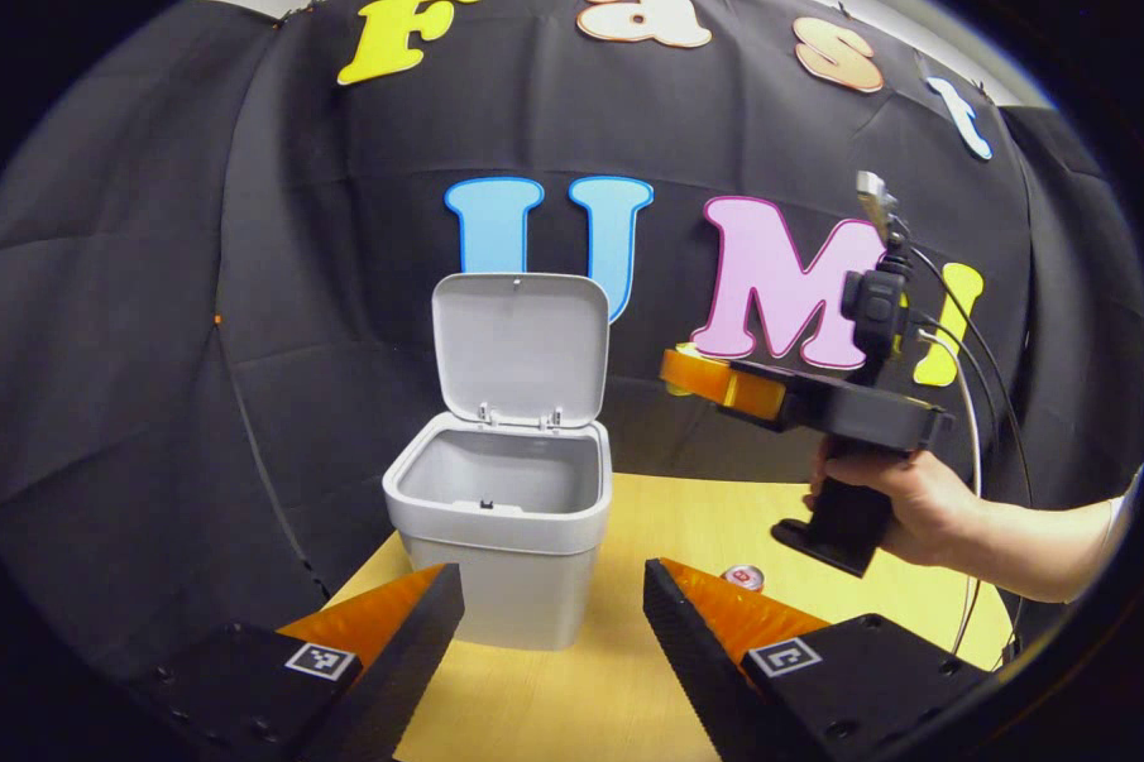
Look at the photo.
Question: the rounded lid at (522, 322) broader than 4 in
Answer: yes

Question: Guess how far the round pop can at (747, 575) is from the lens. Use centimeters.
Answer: Its depth is about 42.7 cm.

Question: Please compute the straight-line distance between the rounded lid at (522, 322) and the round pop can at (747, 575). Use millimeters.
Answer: About 456 mm apart.

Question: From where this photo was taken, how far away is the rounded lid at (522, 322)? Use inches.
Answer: Roughly 16.9 in from the viewpoint.

